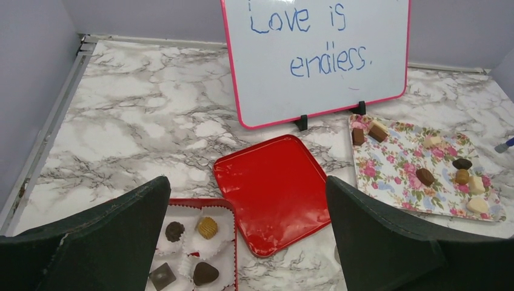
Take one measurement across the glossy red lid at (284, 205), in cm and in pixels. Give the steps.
True span ~ 18.7 cm
Edges: (255, 145), (300, 239)
Apparent span = sqrt((300 - 255)**2 + (239 - 145)**2) = 104 px
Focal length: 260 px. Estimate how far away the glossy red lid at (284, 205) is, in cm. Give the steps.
Depth = focal length * true span / apparent span = 260 * 18.7 / 104 = 46.8 cm
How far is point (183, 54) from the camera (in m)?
0.62
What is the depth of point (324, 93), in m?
0.54
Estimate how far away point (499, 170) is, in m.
0.58
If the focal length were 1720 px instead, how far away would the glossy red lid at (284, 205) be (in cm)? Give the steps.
Depth = focal length * true span / apparent span = 1720 * 18.7 / 104 = 309.3 cm
